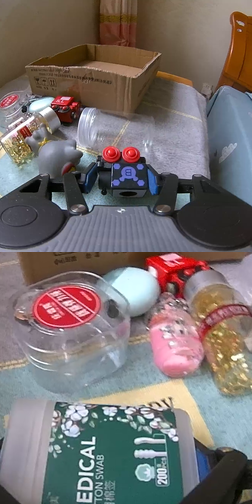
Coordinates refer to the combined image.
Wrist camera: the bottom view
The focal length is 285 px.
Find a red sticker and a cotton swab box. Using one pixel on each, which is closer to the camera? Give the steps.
Red sticker: at (66, 306), depth: about 18.0 cm
Cotton swab box: at (103, 454), depth: about 11.1 cm
Compare the depths: 11.1 < 18.0
Closer: cotton swab box
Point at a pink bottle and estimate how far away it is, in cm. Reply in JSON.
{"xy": [174, 339], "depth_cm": 18.3}
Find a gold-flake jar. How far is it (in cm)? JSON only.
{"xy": [222, 335], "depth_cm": 17.0}
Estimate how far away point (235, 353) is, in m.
0.16
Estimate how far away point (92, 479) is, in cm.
10.4
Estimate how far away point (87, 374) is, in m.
0.18
